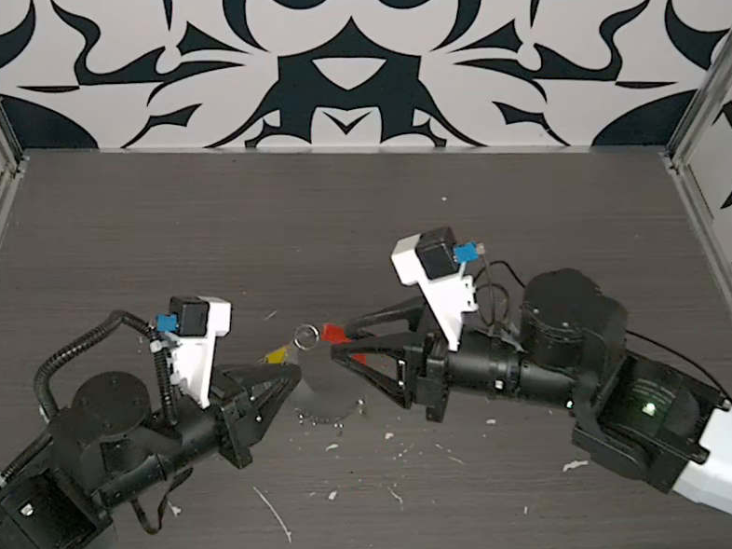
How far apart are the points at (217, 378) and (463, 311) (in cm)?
22.3
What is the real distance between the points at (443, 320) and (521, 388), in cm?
8.0
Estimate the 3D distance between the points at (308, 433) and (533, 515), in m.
0.289
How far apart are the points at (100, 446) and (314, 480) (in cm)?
42.5
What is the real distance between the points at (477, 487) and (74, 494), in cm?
50.9
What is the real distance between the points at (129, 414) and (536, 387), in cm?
30.9
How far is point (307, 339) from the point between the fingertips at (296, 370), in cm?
3.1
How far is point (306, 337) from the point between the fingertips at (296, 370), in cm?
3.3
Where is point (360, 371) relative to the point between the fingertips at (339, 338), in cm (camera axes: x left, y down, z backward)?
-1.7, 2.4, 2.3
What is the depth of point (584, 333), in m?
0.487
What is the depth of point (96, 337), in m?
0.479
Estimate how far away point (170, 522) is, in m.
0.848
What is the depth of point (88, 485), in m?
0.524
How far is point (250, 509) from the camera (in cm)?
85.4
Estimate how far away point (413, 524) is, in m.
0.846
